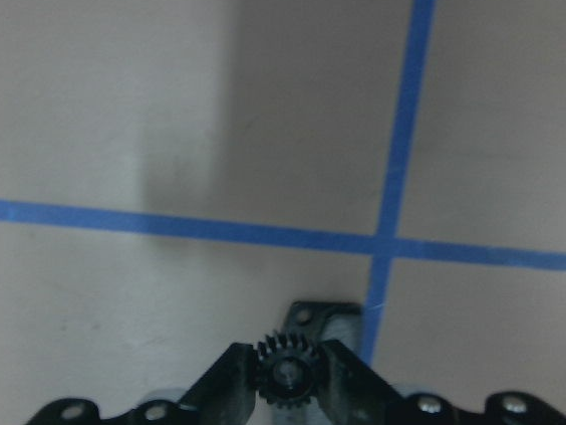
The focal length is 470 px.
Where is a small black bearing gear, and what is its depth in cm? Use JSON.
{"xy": [290, 365], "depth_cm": 13.9}
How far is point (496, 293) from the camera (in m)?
0.237
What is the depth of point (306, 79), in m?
0.203
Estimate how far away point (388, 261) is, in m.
0.227
